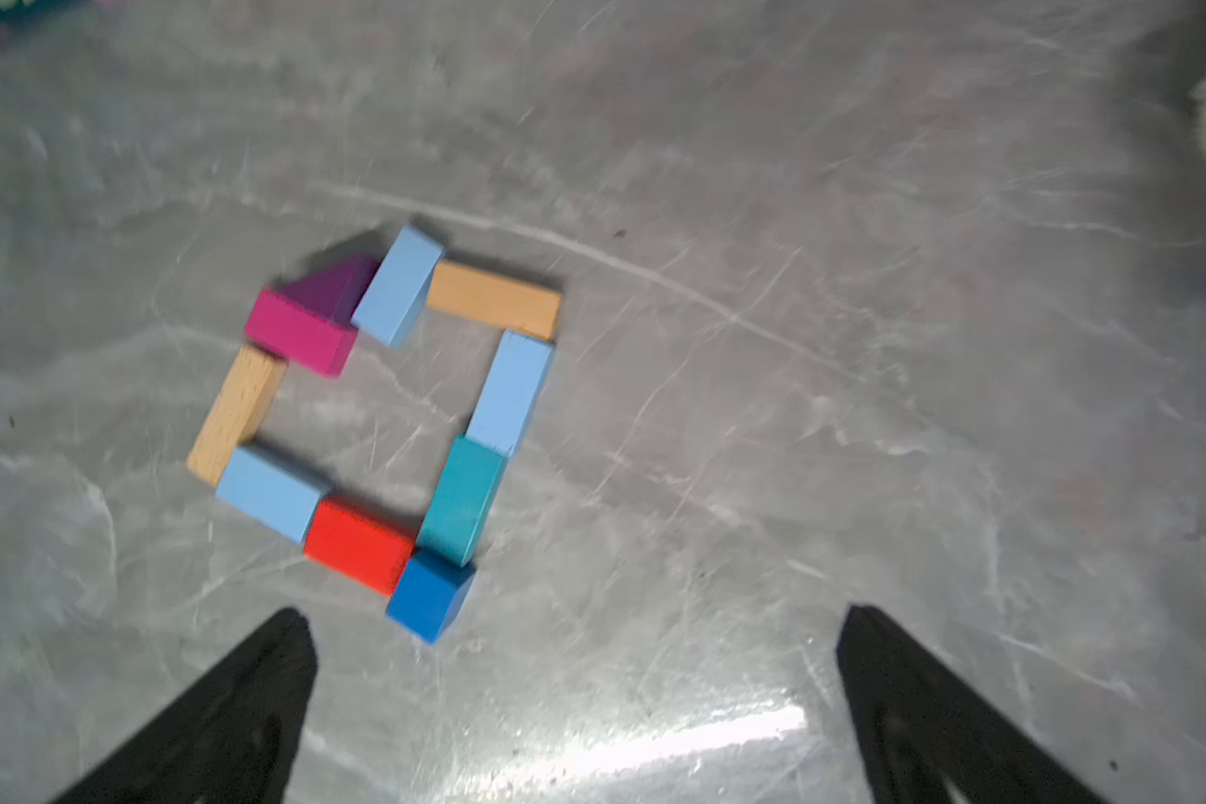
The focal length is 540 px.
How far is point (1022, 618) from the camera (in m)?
0.261
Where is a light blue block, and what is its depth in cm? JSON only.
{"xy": [276, 494], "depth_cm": 31.3}
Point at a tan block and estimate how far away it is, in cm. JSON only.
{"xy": [249, 389], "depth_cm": 32.2}
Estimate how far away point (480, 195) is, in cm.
32.9
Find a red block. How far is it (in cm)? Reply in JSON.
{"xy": [356, 545], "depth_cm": 30.2}
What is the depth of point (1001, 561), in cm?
26.6
